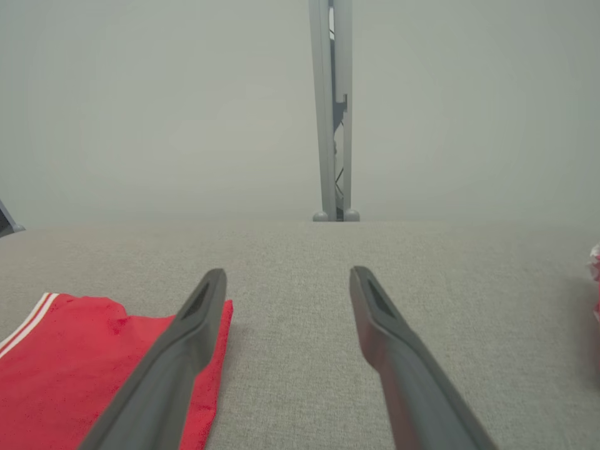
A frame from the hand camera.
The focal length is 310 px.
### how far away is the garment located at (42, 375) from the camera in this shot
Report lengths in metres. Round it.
Close to 0.22 m.

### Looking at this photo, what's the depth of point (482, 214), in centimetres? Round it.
72 cm from the camera.

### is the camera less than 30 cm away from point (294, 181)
Nope

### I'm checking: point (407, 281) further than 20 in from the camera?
Nope

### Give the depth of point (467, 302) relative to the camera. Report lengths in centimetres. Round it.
Approximately 30 cm.

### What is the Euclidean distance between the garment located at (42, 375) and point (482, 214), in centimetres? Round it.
They're about 81 cm apart.

